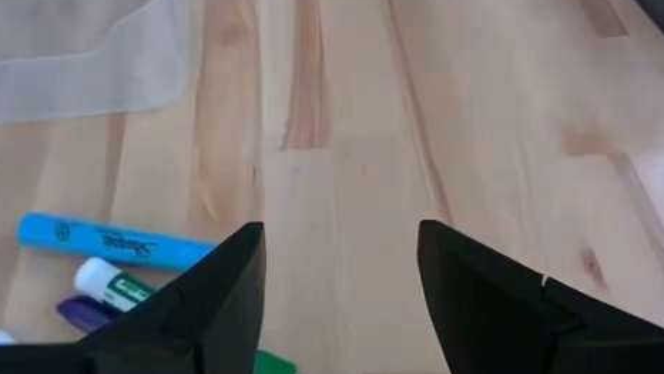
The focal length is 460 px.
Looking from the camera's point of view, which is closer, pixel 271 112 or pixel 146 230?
pixel 146 230

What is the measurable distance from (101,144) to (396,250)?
188mm

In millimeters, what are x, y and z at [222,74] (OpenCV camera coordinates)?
(-74, -76, 308)

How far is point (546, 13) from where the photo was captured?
0.344 m

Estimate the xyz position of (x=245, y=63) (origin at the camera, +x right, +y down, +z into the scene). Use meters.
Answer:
(-0.060, -0.085, 0.314)

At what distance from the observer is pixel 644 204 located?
0.269 metres

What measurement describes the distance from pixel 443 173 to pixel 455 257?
0.194 meters

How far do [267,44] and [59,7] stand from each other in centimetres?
16.9

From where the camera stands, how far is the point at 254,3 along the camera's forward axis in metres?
0.344

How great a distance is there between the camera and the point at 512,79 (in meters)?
0.312

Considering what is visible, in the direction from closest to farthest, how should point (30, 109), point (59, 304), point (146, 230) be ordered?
point (59, 304) < point (146, 230) < point (30, 109)

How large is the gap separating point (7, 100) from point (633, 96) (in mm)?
394

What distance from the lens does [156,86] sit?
0.277 metres

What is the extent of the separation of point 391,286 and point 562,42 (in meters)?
0.221

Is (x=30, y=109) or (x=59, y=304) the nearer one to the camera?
(x=59, y=304)

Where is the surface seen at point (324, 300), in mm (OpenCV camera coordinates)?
(-4, 57, 237)

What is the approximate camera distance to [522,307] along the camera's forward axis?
0.068 m

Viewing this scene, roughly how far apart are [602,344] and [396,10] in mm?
325

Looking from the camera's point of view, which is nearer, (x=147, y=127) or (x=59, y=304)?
(x=59, y=304)

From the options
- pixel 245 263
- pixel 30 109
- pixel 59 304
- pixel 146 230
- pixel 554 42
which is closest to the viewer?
pixel 245 263

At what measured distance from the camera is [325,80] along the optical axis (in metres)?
0.308

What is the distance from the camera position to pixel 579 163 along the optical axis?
11.07 inches

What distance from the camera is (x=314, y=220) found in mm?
258
